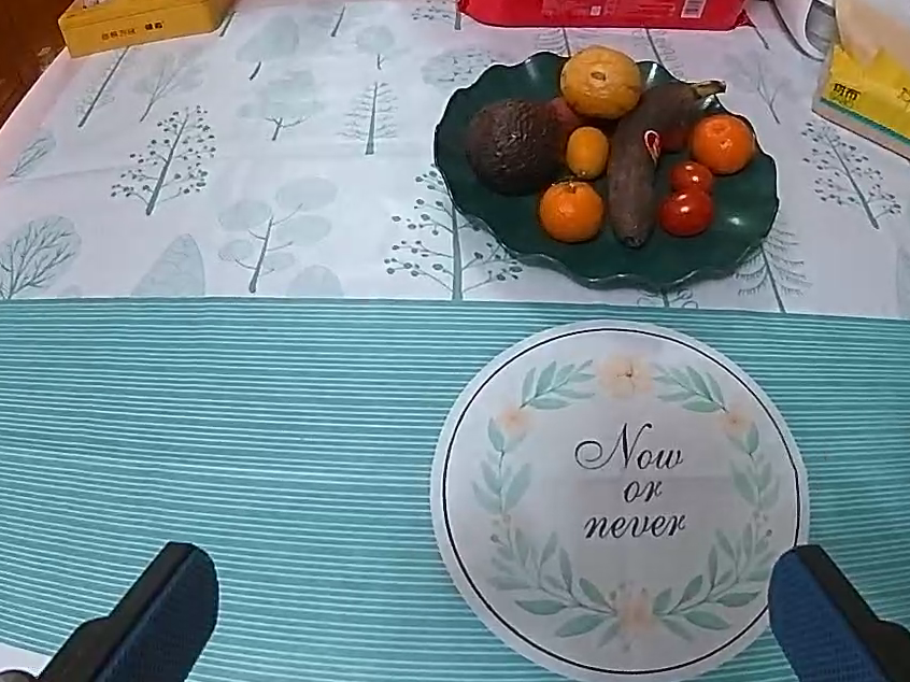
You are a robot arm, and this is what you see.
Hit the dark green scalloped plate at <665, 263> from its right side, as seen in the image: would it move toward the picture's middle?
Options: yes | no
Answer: yes
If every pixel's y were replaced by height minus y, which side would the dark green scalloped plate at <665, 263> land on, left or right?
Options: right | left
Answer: right
